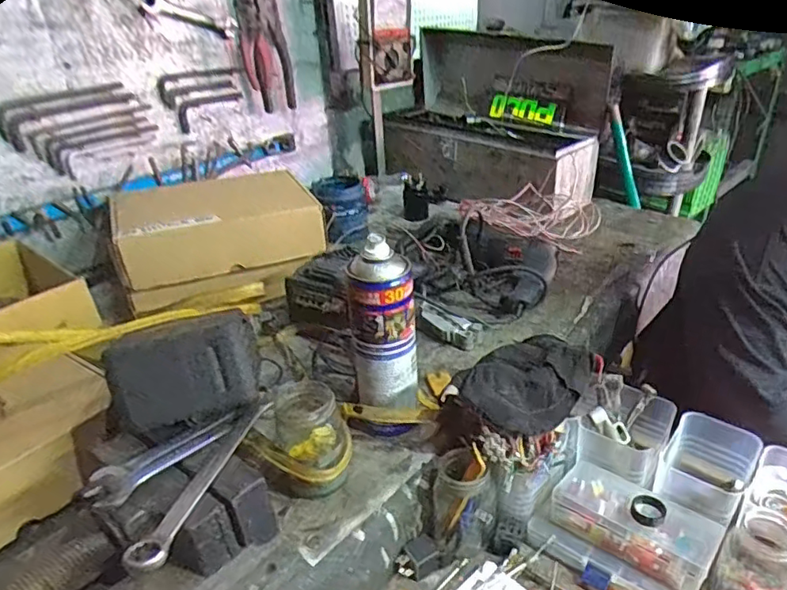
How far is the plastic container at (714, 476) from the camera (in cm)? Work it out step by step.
Opposite edges: (724, 422), (686, 508)
Actual span: about 10.2 cm
Apparent span = sqrt((724 - 686)^2 + (508 - 422)^2) = 94 px
Focal length: about 580 px
Depth = focal length * actual span / apparent span = 580 * 10.2 / 94 = 62.9 cm
